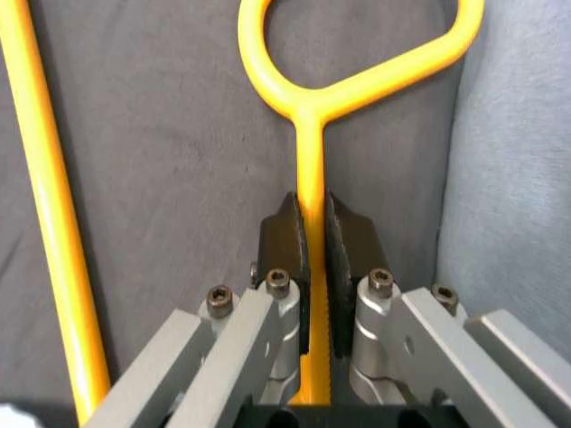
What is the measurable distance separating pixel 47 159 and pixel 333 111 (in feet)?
0.432

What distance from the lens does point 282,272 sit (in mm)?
89

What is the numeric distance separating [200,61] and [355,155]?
0.290 ft

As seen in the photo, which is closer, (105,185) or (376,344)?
(376,344)

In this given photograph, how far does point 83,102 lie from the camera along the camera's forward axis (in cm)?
14.1

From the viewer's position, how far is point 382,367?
0.087m

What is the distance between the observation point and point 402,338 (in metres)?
0.075

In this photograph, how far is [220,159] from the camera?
151 mm

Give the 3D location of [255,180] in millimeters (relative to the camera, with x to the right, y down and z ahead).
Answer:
(-16, -13, 154)

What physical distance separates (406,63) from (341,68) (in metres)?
0.033

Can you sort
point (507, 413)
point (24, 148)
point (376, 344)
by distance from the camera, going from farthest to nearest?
1. point (24, 148)
2. point (376, 344)
3. point (507, 413)

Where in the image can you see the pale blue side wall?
(515, 179)

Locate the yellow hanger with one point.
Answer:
(310,150)

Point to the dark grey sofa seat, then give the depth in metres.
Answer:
[177,143], 0.148 metres

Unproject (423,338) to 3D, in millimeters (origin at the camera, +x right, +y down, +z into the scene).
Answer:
(31, 21, 67)

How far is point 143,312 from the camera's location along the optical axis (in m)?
0.148

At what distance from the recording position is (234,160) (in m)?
0.152

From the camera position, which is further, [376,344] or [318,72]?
[318,72]

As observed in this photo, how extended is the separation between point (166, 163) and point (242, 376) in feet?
0.360

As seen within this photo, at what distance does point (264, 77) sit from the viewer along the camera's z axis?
0.457ft
